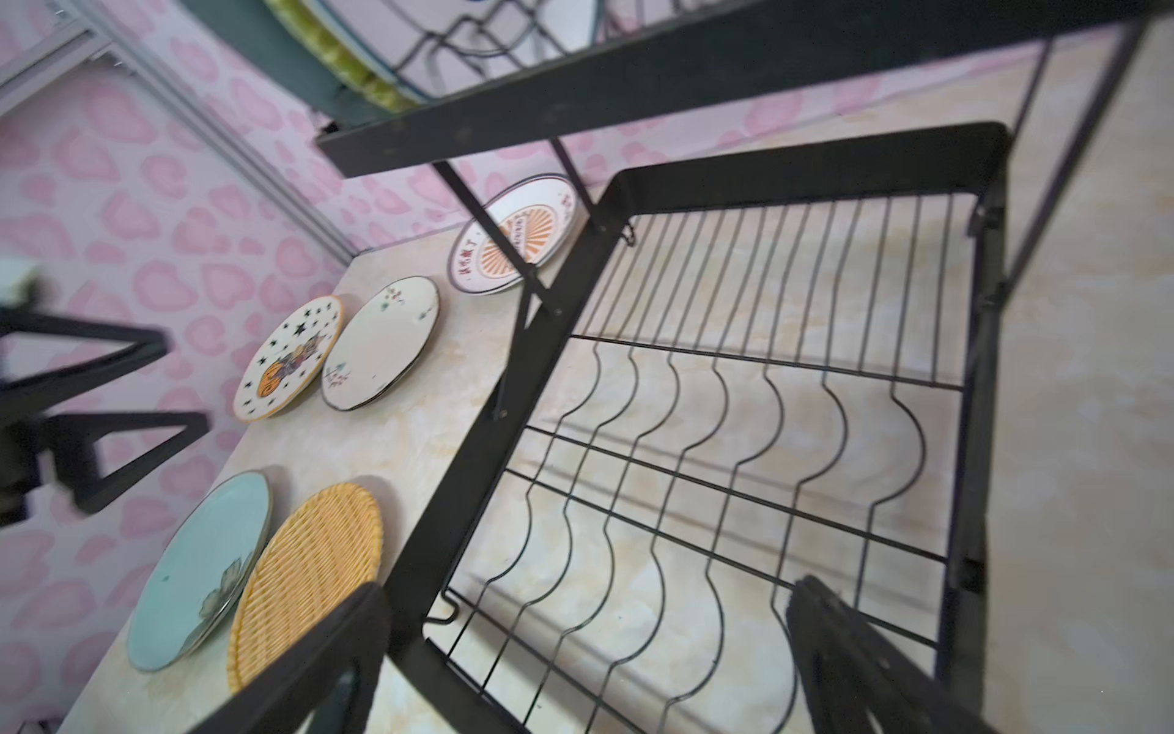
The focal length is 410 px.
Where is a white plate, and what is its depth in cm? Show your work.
Position in the image: (376, 350)
Opposite edges: (338, 409), (424, 276)
Size in pixels = sqrt((424 - 338)**2 + (409 - 276)**2) = 158 px
Real size ~ 20.0 cm
Depth = focal length * real size / size in pixels = 410 * 20.0 / 158 = 51.9 cm
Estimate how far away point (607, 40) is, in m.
0.097
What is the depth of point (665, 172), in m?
0.378
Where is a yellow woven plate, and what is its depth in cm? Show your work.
Position in the image: (320, 556)
Opposite edges: (231, 630), (377, 509)
Size in pixels = sqrt((377 - 231)**2 + (630 - 509)**2) = 190 px
Real size ~ 17.8 cm
Depth = focal length * real size / size in pixels = 410 * 17.8 / 190 = 38.4 cm
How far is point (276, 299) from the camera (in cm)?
74.0
